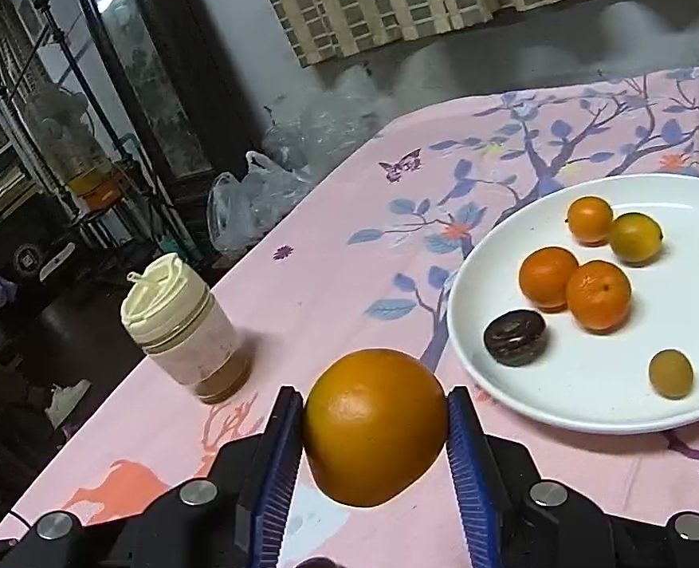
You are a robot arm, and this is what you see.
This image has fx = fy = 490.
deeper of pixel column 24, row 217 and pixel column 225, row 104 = Pixel column 24, row 217.
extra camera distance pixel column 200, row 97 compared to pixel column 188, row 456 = 116 cm.
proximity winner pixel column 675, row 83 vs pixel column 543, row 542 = Pixel column 543, row 542.
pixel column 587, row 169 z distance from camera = 44 cm.
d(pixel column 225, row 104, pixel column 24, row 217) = 336 cm.
